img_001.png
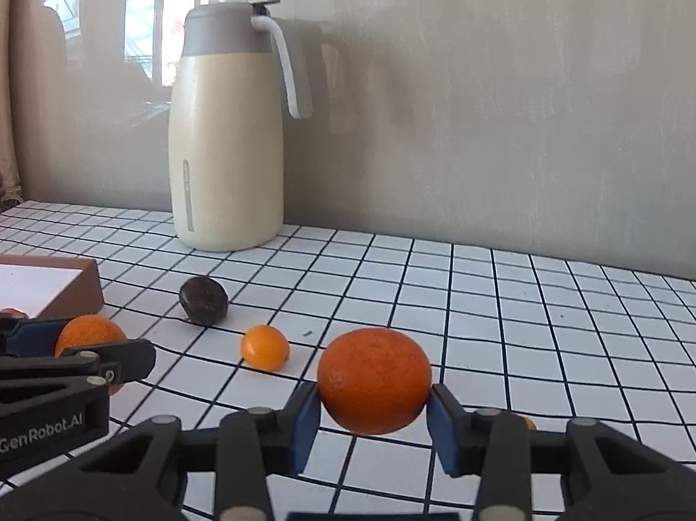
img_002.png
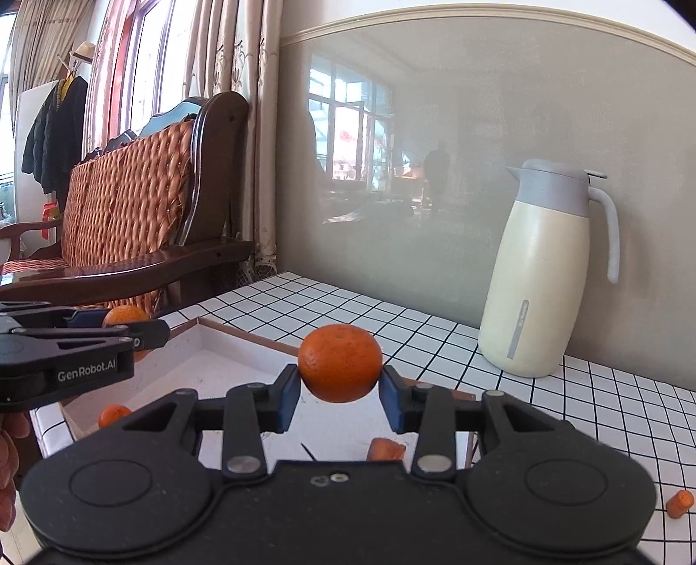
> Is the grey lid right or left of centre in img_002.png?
right
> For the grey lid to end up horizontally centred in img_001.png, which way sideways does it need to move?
right
